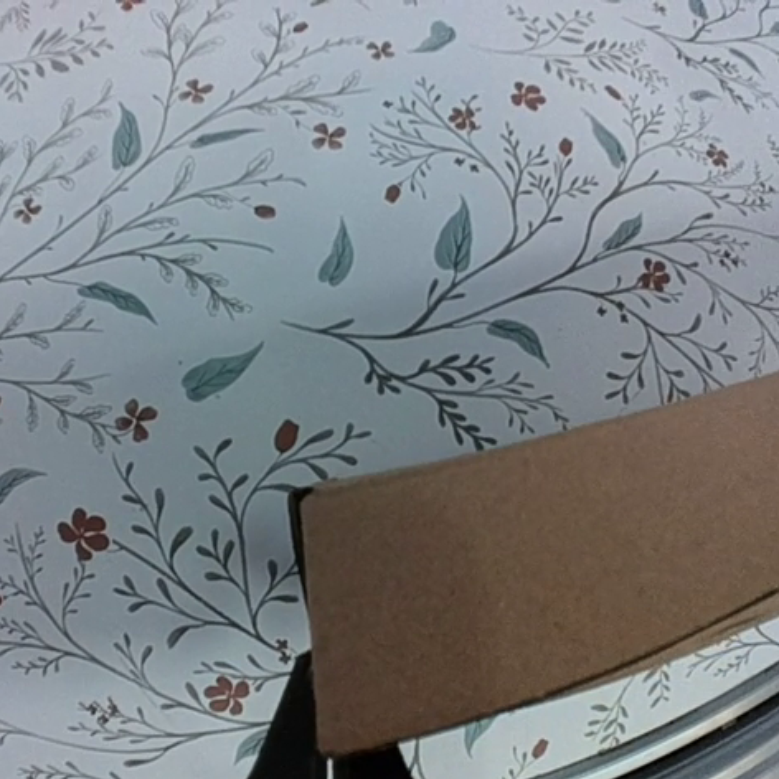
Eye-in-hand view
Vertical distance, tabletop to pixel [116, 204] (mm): 0
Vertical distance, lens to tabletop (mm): 193
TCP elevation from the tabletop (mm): 94
